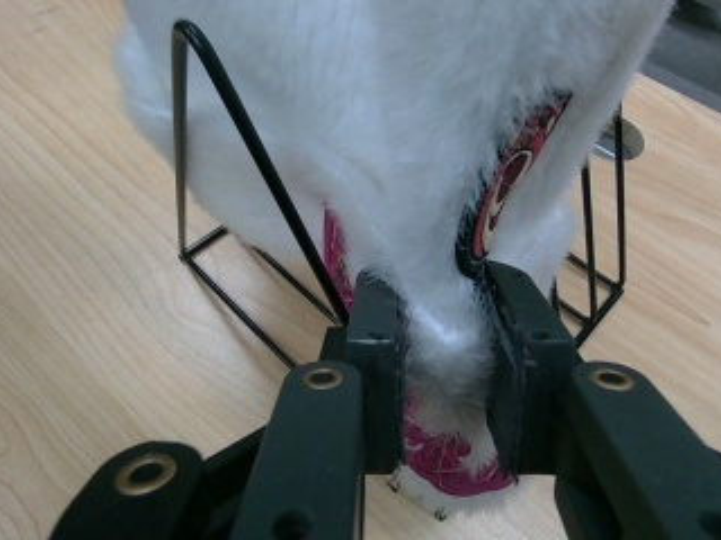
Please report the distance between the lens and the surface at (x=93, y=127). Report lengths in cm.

Approximately 33.7 centimetres.

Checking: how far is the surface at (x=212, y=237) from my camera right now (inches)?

Close to 11.3 inches.

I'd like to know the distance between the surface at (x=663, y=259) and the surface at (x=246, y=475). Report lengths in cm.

About 28.9 centimetres, straight-line.

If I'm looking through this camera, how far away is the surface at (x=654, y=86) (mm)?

362 millimetres.

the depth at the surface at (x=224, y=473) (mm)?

The camera is 64 millimetres from the surface at (x=224, y=473).

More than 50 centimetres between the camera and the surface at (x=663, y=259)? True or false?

False.

